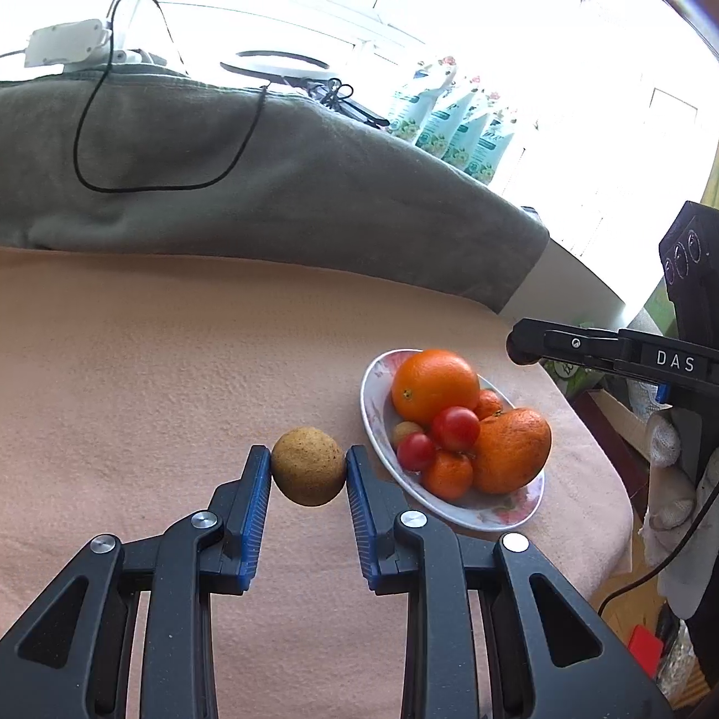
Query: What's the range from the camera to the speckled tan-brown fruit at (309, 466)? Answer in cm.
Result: From the lens, the speckled tan-brown fruit at (309, 466) is about 11.1 centimeters away.
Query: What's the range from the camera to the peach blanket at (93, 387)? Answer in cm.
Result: From the lens, the peach blanket at (93, 387) is about 19.9 centimeters away.
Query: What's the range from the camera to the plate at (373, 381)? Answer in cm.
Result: From the lens, the plate at (373, 381) is about 25.6 centimeters away.
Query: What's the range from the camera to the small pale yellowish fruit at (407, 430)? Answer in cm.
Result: From the lens, the small pale yellowish fruit at (407, 430) is about 23.0 centimeters away.
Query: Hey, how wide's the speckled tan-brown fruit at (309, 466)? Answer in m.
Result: Side to side, the width of the speckled tan-brown fruit at (309, 466) is about 0.029 meters.
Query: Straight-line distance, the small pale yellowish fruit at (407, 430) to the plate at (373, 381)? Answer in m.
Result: The small pale yellowish fruit at (407, 430) and the plate at (373, 381) sit about 0.047 meters from each other.
